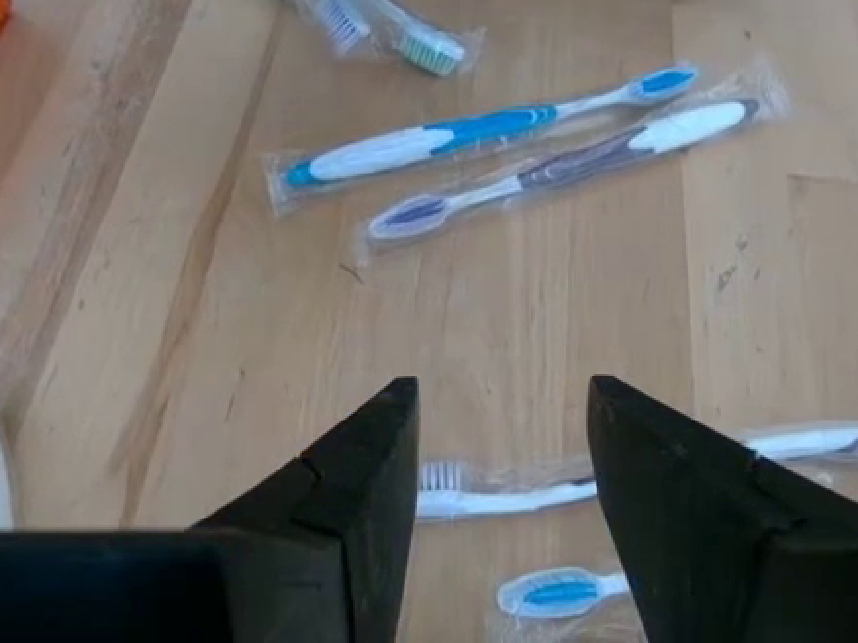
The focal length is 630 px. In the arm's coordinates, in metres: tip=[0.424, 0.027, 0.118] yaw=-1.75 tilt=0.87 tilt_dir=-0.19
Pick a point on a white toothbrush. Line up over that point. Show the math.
White toothbrush: at (490, 500)
Where the gripper would land: (468, 517)
Error right in the picture ≈ 0.007 m
Error up in the picture ≈ 0.005 m
Picture right, in the arm's axes = (cos(yaw), sin(yaw)) = (cos(-1.75), sin(-1.75)) = (-0.178, -0.984)
Picture up, in the arm's axes = (-sin(yaw), cos(yaw)) = (0.984, -0.178)
Move = error right × picture right + error up × picture up = 0.007 × (-0.178, -0.984) + 0.005 × (0.984, -0.178) = (0.004, -0.008) m
Goal = tip + move = (0.424, 0.027) + (0.004, -0.008) = (0.428, 0.019) m
Length of the move = √(0.004² + (-0.008)²) = 0.009 m
Lined up already (within 0.02 m)? 0.009 < 0.02, so yes
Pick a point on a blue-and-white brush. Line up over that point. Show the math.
Blue-and-white brush: at (476, 136)
Where the gripper would land: (468, 517)
Error right in the picture ≈ 0.006 m
Error up in the picture ≈ 0.153 m
Picture right, in the arm's axes = (cos(yaw), sin(yaw)) = (cos(-1.75), sin(-1.75)) = (-0.178, -0.984)
Picture up, in the arm's axes = (-sin(yaw), cos(yaw)) = (0.984, -0.178)
Move = error right × picture right + error up × picture up = 0.006 × (-0.178, -0.984) + 0.153 × (0.984, -0.178) = (0.149, -0.033) m
Goal = tip + move = (0.424, 0.027) + (0.149, -0.033) = (0.573, -0.006) m
Length of the move = √(0.149² + (-0.033)²) = 0.153 m
Lined up already (within 0.02 m)? 0.153 ≥ 0.02, so no
